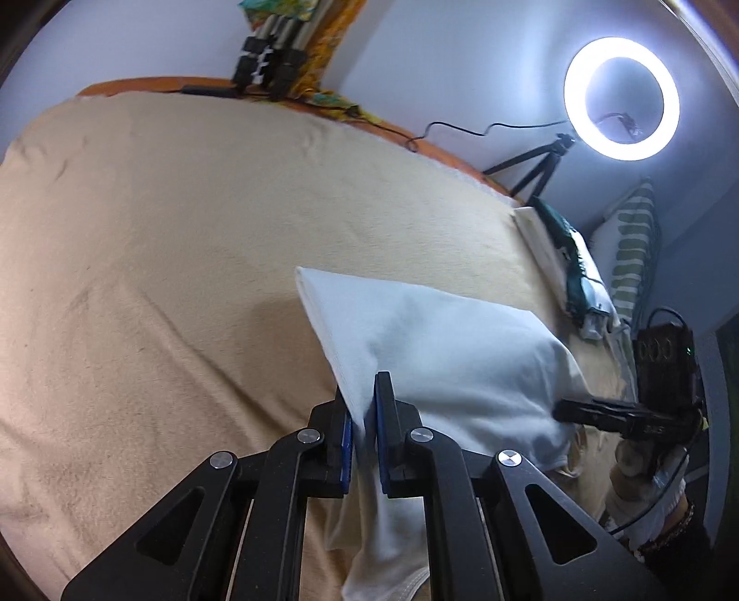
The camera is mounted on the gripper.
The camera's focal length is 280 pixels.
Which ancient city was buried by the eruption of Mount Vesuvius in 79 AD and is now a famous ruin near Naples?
Pompeii

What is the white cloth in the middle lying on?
It is lying on a wide surface covered with a wrinkled beige cloth.

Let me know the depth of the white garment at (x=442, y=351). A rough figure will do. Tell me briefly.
161 mm, roughly.

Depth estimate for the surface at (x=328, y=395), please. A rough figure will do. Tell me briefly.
Looks like 135 mm.

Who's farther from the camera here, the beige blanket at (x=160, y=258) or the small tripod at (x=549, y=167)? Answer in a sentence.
I'd go with the small tripod.

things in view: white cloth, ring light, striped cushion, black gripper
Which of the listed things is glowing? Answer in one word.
Light

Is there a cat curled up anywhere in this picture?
No, there is no cat in view.

